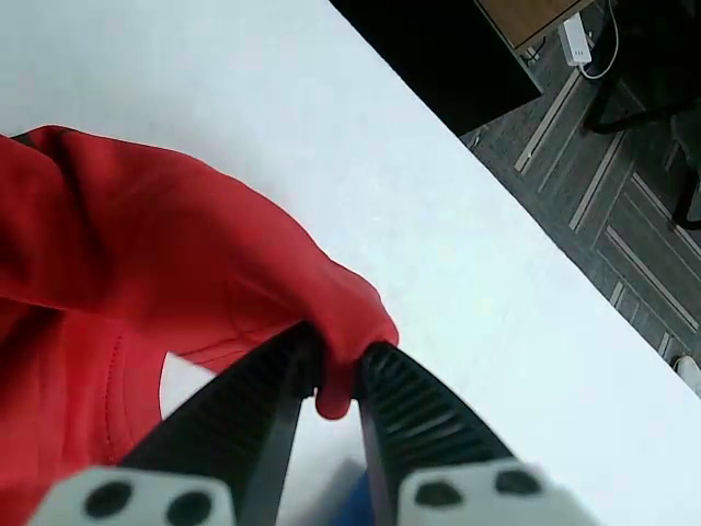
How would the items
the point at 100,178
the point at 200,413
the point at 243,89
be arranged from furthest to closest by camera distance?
the point at 243,89, the point at 100,178, the point at 200,413

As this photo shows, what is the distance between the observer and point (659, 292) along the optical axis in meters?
1.45

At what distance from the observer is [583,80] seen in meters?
1.48

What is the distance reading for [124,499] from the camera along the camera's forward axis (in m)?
0.07

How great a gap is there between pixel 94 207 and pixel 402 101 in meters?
0.20

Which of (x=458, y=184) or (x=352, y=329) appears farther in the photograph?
(x=458, y=184)

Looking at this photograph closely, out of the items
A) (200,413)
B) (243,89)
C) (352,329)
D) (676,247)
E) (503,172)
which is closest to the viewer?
(200,413)

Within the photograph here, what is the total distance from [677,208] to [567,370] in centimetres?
151.0

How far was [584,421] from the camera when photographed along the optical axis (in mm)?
328

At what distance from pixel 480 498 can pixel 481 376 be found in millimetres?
235

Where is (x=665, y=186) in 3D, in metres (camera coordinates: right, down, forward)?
(0.952, -0.239, 1.549)

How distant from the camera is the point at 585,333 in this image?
34.2cm

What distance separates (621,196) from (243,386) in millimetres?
1578

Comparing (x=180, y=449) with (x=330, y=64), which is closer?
(x=180, y=449)

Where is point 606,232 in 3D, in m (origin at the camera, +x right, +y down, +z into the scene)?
(0.694, -0.087, 1.403)

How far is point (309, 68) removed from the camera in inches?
11.27

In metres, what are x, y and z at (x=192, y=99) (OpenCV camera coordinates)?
(-0.087, -0.084, 0.254)

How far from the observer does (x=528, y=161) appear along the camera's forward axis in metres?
1.33

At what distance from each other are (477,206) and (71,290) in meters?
0.23

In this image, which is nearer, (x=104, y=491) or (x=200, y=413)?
(x=104, y=491)

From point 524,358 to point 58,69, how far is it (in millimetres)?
301

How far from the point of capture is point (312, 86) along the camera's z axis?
285mm

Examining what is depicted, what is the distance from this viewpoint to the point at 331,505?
0.25 metres
